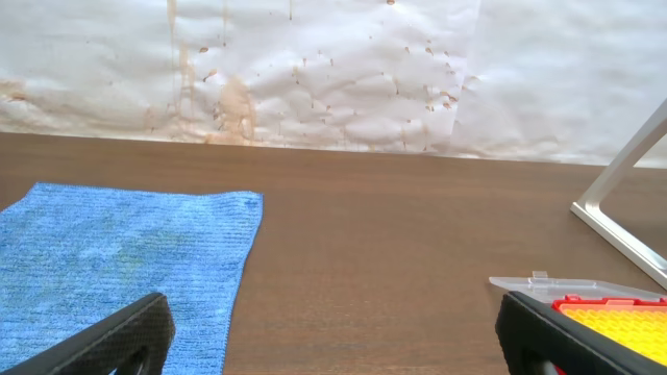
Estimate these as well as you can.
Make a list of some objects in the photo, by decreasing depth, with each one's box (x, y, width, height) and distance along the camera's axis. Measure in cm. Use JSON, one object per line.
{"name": "white metal stand", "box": [571, 100, 96, 190], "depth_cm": 47.8}
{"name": "blue cloth", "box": [0, 183, 263, 192], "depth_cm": 34.0}
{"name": "red and yellow plastic box", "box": [552, 295, 115, 71], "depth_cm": 26.7}

